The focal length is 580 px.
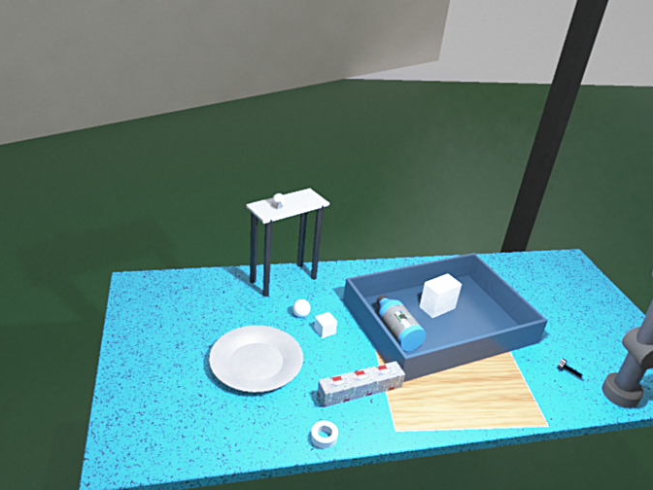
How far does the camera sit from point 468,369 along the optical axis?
1336 mm

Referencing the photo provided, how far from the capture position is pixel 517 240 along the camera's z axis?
108.30 inches

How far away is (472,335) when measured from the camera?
1.432m

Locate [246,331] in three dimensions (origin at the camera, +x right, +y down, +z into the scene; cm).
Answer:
(-18.7, 20.1, 135.9)

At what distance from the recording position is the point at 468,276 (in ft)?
5.393

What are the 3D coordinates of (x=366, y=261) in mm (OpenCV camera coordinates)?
(116, 46, 1669)

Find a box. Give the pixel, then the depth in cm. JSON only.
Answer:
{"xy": [360, 384], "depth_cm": 121.4}

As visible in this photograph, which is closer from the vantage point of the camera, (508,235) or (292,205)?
(292,205)

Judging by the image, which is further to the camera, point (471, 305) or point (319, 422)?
point (471, 305)

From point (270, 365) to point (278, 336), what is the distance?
0.084 meters

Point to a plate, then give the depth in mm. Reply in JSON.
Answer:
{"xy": [256, 358], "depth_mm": 1303}

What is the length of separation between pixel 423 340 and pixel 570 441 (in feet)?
3.842

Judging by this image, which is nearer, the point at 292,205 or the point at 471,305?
the point at 292,205

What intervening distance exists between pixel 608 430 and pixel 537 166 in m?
1.543

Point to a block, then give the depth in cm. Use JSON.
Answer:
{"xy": [326, 325], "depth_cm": 136.6}

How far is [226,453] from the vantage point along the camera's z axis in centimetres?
109.6

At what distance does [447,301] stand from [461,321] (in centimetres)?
6.0

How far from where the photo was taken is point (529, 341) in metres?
1.411

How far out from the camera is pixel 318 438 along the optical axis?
111.8 cm

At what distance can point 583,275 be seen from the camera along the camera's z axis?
170.6 centimetres
